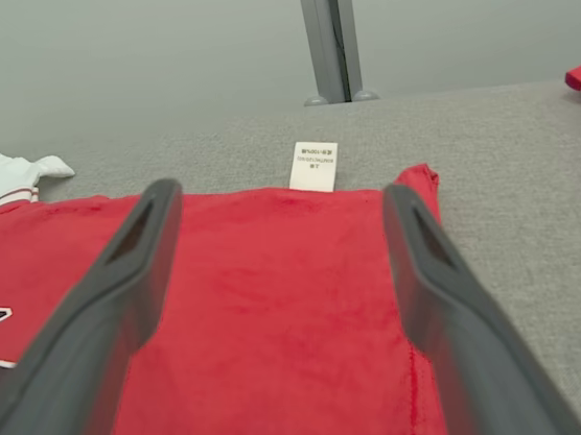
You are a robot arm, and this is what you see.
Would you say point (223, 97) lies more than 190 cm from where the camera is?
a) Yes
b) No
b
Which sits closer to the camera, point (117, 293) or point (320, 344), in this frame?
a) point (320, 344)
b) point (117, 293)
b
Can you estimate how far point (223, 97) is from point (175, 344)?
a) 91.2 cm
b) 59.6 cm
b
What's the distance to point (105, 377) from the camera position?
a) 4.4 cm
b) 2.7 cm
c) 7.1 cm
c
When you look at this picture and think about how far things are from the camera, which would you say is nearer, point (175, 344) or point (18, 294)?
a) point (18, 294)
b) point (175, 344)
b
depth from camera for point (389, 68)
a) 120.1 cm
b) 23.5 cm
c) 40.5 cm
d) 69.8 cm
d
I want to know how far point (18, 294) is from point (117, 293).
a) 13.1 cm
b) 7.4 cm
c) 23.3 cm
c
